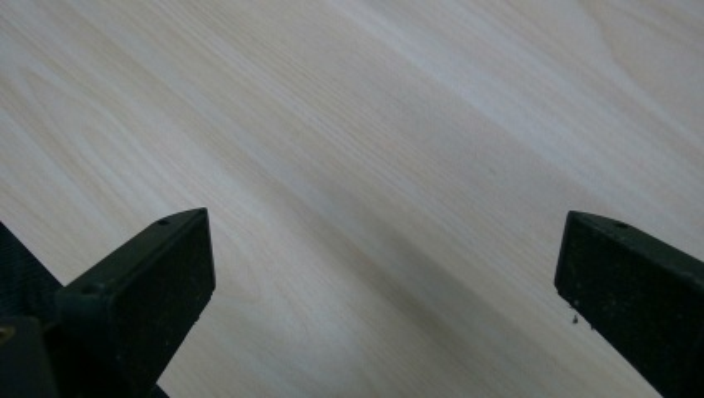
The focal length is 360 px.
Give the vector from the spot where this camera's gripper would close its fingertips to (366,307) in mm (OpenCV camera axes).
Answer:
(-2, 42, 47)

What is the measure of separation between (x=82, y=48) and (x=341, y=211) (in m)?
0.17

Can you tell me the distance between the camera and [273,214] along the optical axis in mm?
169

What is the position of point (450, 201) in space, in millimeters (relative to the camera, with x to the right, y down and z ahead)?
(44, 1, 159)

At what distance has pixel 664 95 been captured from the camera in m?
0.15

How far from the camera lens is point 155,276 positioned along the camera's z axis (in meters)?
0.07

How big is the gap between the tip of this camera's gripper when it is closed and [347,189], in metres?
0.06

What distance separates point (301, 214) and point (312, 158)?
2.7 cm

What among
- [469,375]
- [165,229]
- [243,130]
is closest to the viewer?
[165,229]

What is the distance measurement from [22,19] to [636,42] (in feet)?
1.02

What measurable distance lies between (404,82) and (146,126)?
0.13 m

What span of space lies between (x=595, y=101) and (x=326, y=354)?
0.529 ft

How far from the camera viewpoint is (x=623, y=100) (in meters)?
0.15

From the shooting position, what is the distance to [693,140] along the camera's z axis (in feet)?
0.49

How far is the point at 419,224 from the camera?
16.0 centimetres

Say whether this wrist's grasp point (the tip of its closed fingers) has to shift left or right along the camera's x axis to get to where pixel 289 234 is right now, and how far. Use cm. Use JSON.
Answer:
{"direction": "left", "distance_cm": 3.7}

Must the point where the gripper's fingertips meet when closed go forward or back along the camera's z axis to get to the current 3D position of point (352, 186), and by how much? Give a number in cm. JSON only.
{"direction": "forward", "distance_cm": 5.3}

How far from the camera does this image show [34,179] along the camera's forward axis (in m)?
0.19

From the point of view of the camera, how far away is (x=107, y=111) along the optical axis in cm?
18.5

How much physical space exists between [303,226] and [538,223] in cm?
10.3

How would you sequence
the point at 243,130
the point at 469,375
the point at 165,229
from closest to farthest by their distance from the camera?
the point at 165,229 → the point at 469,375 → the point at 243,130

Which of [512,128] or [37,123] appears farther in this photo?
[37,123]

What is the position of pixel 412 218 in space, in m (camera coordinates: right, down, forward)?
(0.027, 0.009, 0.160)

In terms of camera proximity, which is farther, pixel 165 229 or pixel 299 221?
pixel 299 221

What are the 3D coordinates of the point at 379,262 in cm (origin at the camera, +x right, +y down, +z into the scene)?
(1.2, 2.9, 16.0)

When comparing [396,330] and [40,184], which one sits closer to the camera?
[396,330]

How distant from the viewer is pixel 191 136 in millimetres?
178
